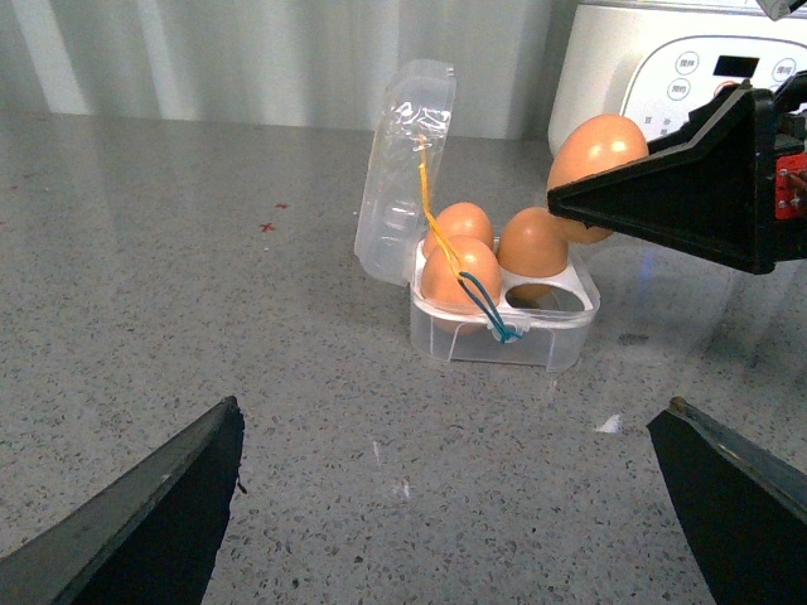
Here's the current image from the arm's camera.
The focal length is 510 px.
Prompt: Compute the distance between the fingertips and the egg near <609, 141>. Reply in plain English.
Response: My estimate: 18.2 cm.

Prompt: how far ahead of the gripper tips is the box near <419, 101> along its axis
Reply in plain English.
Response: Something like 14.3 cm.

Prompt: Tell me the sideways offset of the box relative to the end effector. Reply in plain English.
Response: Close to 0.2 cm to the left.

